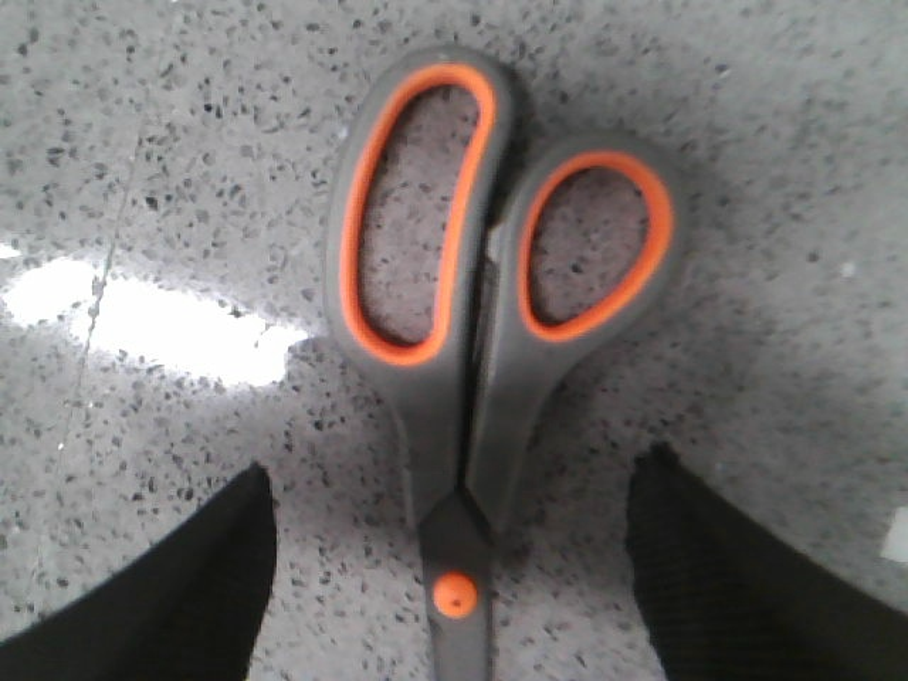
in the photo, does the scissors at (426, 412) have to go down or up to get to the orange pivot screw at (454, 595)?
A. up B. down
B. down
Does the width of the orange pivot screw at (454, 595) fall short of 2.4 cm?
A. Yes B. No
A. Yes
